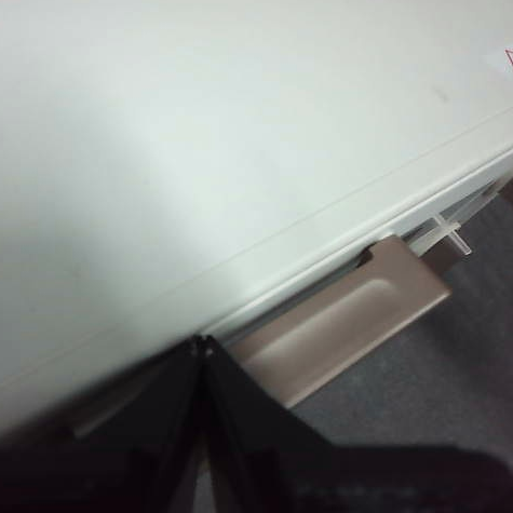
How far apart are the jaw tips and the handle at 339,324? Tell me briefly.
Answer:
Straight-line range from the fingertips to the handle at 339,324: 49 mm.
